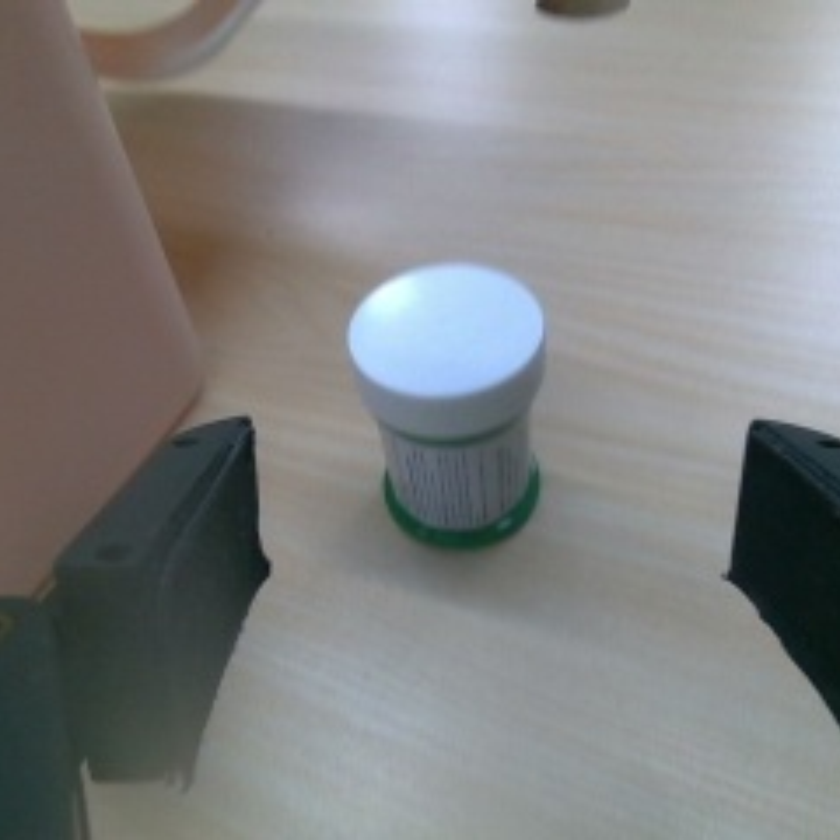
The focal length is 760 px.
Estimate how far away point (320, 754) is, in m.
0.155
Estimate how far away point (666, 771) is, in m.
0.145
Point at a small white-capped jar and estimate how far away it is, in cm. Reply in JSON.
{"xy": [449, 323], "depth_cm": 15.6}
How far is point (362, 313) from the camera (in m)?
0.162
